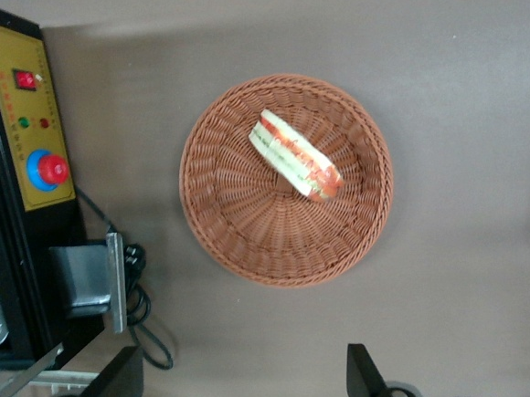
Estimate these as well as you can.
Question: Suppose the length of the sandwich minus the length of the basket seen at (219, 222) came out above zero. Must something have gone wrong?
Answer: Yes

Question: Should the robot plan a narrower path for the basket seen at (219, 222) than for the sandwich?
Answer: No

